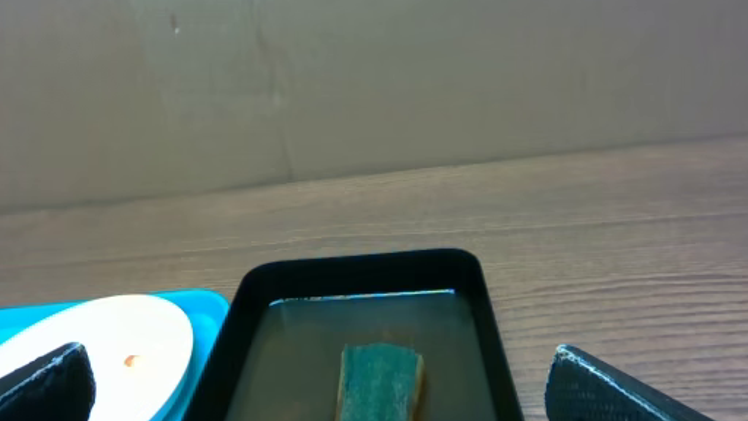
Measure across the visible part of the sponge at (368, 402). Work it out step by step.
True size ≈ 4.4 cm
Opposite edges: (339, 400), (416, 407)
Size in pixels = √((416 − 339)² + (407 − 400)²) = 77 px
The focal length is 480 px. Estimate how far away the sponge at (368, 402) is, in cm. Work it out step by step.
Distance from the camera = focal length × true size / size in pixels = 480 × 4.4 / 77 = 27.4 cm
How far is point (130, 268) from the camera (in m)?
0.52
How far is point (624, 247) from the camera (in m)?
0.40
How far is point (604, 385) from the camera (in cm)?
7.6
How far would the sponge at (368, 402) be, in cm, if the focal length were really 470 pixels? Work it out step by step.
Distance from the camera = focal length × true size / size in pixels = 470 × 4.4 / 77 = 26.9 cm
